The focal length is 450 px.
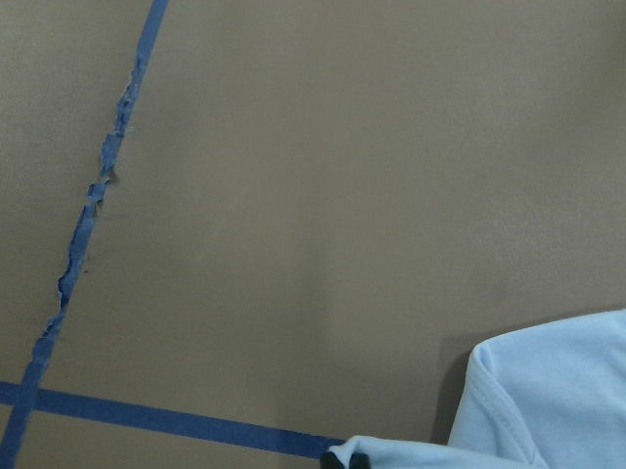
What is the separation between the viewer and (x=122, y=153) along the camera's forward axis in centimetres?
26.1

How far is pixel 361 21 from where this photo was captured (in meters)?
0.294

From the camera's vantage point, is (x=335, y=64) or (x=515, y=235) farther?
(x=335, y=64)

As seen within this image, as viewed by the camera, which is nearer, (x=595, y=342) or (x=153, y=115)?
(x=595, y=342)

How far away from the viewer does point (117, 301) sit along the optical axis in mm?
234

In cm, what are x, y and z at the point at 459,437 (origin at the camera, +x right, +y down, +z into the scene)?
(6.7, 9.2, 20.9)

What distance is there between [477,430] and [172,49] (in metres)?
0.274

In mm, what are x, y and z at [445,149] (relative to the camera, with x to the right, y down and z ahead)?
(77, -51, 265)

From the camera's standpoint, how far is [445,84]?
0.280 m

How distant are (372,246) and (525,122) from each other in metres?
0.123

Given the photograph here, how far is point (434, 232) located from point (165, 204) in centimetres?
14.9

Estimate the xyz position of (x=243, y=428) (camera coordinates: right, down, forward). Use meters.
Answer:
(-0.033, 0.091, 0.216)

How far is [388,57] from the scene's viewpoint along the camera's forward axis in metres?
0.285

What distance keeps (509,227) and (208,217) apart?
16.5cm

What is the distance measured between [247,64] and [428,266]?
164mm

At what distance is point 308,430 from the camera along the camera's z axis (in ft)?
0.709

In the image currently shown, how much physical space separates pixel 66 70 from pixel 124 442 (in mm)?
218

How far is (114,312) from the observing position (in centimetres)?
23.2

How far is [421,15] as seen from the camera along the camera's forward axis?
29.7 centimetres

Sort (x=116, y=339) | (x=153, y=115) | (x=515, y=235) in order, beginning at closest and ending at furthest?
(x=116, y=339)
(x=515, y=235)
(x=153, y=115)

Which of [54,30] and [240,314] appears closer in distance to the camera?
[240,314]

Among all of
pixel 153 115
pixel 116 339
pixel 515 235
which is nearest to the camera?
pixel 116 339

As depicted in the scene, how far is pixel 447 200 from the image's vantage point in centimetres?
25.5
